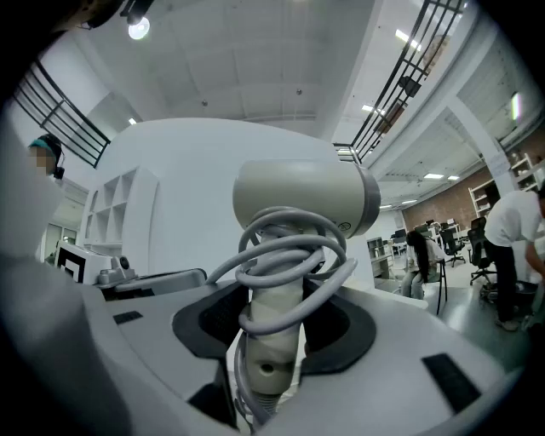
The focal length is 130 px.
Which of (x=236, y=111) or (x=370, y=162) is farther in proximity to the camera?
(x=236, y=111)

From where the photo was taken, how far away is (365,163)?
249.4 centimetres

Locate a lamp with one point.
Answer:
(137,28)

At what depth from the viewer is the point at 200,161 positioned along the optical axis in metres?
1.01

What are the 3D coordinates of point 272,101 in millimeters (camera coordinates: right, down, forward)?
(-37, -3798, 3399)

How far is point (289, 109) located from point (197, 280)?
206.38 inches

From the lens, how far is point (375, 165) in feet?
7.38

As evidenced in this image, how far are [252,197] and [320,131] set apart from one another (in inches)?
212.80

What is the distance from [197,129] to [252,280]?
1666mm

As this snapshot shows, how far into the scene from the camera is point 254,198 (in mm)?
105

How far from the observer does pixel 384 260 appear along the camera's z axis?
10.192 ft

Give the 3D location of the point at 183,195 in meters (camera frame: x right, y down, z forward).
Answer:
(-0.734, -0.178, 0.915)

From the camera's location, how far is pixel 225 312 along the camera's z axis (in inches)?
2.80

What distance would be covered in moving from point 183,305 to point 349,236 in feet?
0.43

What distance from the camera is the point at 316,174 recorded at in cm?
10.0

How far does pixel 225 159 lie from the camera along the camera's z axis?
3.293 feet

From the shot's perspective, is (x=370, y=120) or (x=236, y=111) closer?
(x=370, y=120)

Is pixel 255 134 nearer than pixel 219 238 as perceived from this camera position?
No

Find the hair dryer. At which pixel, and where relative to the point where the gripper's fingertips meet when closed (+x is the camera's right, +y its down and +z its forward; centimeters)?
[302, 200], offset (3.0, -6.6, -0.7)
